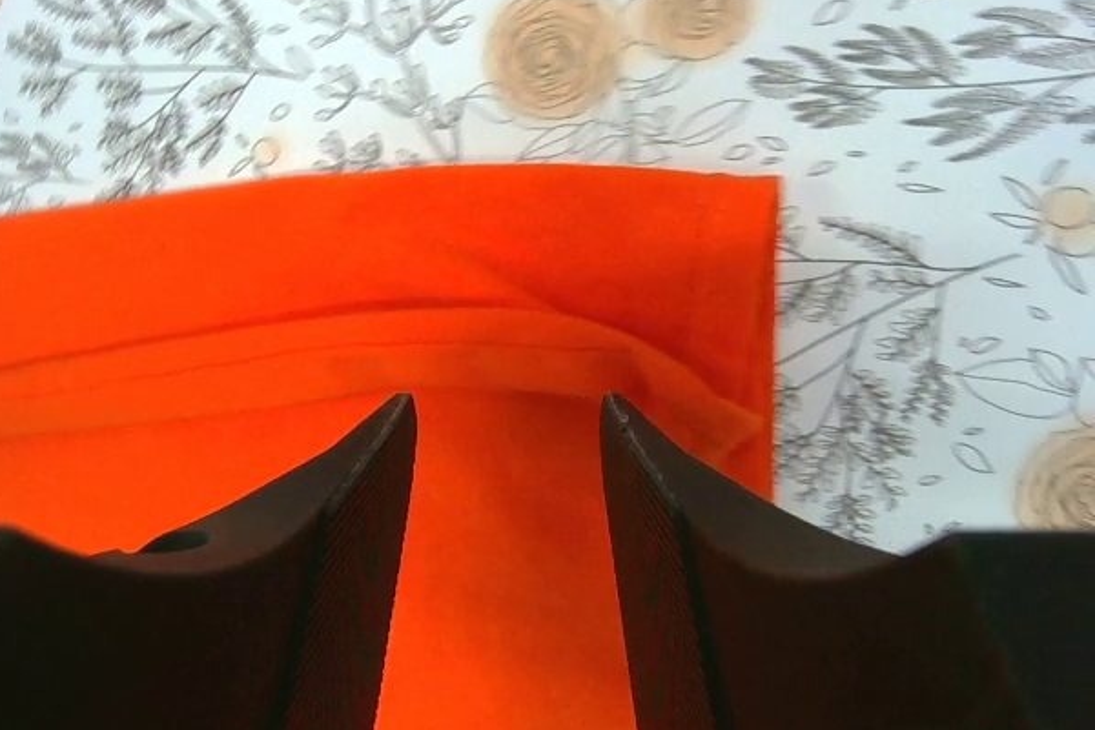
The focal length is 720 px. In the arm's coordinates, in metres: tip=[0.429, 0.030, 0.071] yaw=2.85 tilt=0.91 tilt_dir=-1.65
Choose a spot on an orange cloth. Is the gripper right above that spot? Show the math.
Orange cloth: pixel (141, 357)
Where the gripper would land: (551, 392)
Gap right in the image: about -0.139 m
Gap up in the image: about 0.008 m
Image right, in the arm's axes = (cos(yaw), sin(yaw)) = (cos(2.85), sin(2.85)) = (-0.958, 0.287)
Image up, in the arm's axes = (-sin(yaw), cos(yaw)) = (-0.287, -0.958)
Move = gap right * image right + gap up * image up = -0.139 * (-0.958, 0.287) + 0.008 * (-0.287, -0.958) = (0.131, -0.048) m
Goal = tip + move = (0.429, 0.030) + (0.131, -0.048) = (0.560, -0.018) m
Distance to move = sqrt(0.131^2 + (-0.048)^2) = 0.140 m
Lined up (within 0.02 m)? 0.140 >= 0.02, so no
